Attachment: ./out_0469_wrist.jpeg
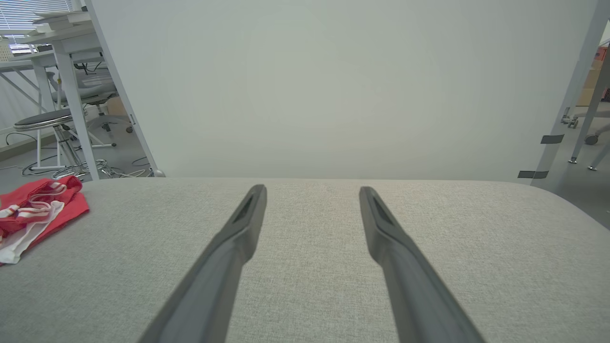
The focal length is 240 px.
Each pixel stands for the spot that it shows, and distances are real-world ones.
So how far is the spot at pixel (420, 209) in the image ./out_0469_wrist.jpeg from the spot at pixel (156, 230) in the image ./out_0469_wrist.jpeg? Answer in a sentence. In the real scene, the spot at pixel (420, 209) in the image ./out_0469_wrist.jpeg and the spot at pixel (156, 230) in the image ./out_0469_wrist.jpeg are separated by 0.401 meters, point to point.
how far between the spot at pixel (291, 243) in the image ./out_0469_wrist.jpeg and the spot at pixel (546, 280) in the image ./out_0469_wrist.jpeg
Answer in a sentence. The 3D distance between the spot at pixel (291, 243) in the image ./out_0469_wrist.jpeg and the spot at pixel (546, 280) in the image ./out_0469_wrist.jpeg comes to 0.279 meters.
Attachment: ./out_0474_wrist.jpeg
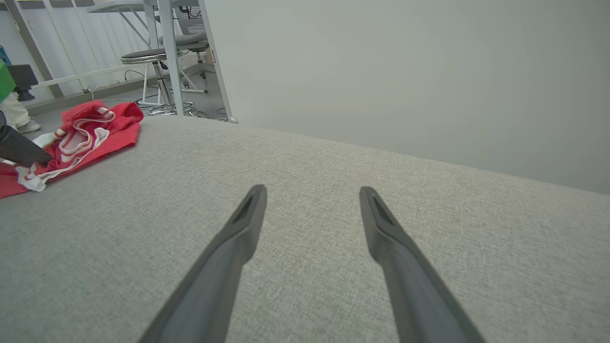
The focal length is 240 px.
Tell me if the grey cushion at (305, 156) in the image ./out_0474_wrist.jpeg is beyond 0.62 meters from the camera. No
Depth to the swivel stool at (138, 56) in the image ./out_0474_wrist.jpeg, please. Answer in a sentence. The swivel stool at (138, 56) in the image ./out_0474_wrist.jpeg lies at roughly 1.161 meters from the camera.
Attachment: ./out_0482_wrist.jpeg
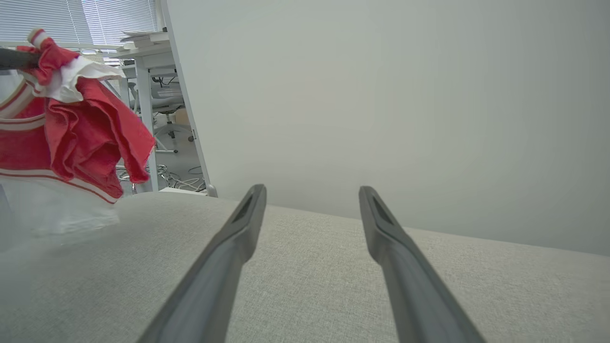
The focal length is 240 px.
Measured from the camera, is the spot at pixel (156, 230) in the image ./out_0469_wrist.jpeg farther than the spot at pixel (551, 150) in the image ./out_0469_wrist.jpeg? No
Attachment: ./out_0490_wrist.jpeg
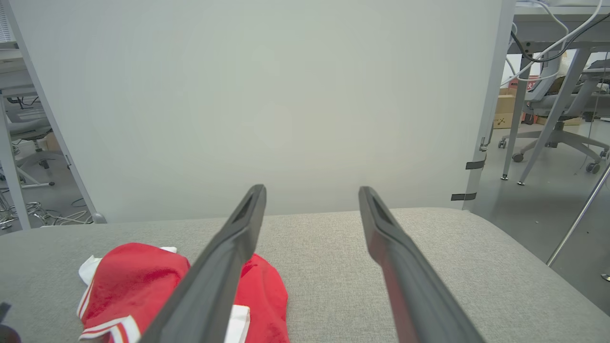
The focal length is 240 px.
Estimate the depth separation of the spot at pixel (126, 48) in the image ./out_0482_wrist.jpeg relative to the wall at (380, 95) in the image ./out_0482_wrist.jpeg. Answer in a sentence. Taking the wall at (380, 95) in the image ./out_0482_wrist.jpeg as the reference, the spot at pixel (126, 48) in the image ./out_0482_wrist.jpeg is farther away by 0.376 meters.
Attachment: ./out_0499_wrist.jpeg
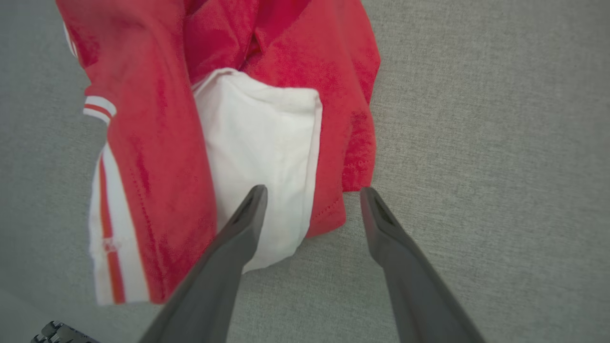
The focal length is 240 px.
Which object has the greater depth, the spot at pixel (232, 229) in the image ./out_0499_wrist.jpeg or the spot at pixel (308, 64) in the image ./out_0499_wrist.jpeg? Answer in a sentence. Checking the spot at pixel (232, 229) in the image ./out_0499_wrist.jpeg against the spot at pixel (308, 64) in the image ./out_0499_wrist.jpeg, the farther from the camera turns out to be the spot at pixel (308, 64) in the image ./out_0499_wrist.jpeg.
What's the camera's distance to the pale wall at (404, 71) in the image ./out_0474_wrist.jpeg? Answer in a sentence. Looking through the camera, the pale wall at (404, 71) in the image ./out_0474_wrist.jpeg is about 0.441 meters away.
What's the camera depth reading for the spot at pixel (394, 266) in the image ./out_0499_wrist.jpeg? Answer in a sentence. The estimated depth of the spot at pixel (394, 266) in the image ./out_0499_wrist.jpeg from the camera is 0.074 meters.
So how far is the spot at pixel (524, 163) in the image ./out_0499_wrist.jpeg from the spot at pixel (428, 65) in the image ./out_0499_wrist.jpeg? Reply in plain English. Straight-line distance, the spot at pixel (524, 163) in the image ./out_0499_wrist.jpeg to the spot at pixel (428, 65) in the image ./out_0499_wrist.jpeg: 0.085 meters.
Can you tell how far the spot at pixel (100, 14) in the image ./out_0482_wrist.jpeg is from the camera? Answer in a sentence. The spot at pixel (100, 14) in the image ./out_0482_wrist.jpeg has a depth from the camera of 2.285 meters.
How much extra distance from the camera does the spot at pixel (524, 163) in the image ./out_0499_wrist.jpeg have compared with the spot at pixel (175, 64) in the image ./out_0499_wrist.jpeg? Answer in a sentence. From the camera, the spot at pixel (524, 163) in the image ./out_0499_wrist.jpeg is more distant than the spot at pixel (175, 64) in the image ./out_0499_wrist.jpeg by 0.039 meters.
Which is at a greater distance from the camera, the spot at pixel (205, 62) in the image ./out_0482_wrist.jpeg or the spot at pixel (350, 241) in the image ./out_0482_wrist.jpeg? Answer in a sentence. Of the spot at pixel (205, 62) in the image ./out_0482_wrist.jpeg and the spot at pixel (350, 241) in the image ./out_0482_wrist.jpeg, the one with the larger depth is the spot at pixel (205, 62) in the image ./out_0482_wrist.jpeg.
